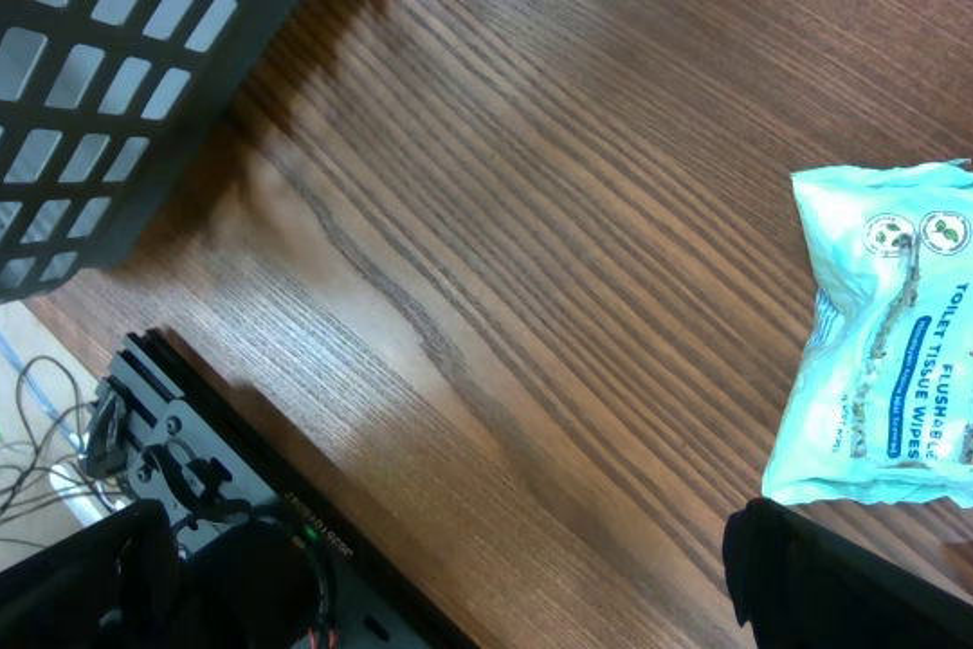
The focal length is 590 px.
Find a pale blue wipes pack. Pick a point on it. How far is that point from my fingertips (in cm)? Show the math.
Where the fingertips would meet: pixel (452, 532), depth ≈ 9.5 cm
Pale blue wipes pack: pixel (900, 343), depth ≈ 18.8 cm
Forward = object depth - fingertip depth = 18.8 - 9.5 = 9.3 cm
Right of the fingertips ≈ 14.5 cm
Down from the fingertips ≈ -2.8 cm
Total distance = sqrt(forward^2 + right^2 + down^2) = sqrt(9.3^2 + 14.5^2 + (-2.8)^2) = 17.5 cm
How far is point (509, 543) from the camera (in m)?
0.281
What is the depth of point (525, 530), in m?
0.278
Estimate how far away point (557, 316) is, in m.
0.258
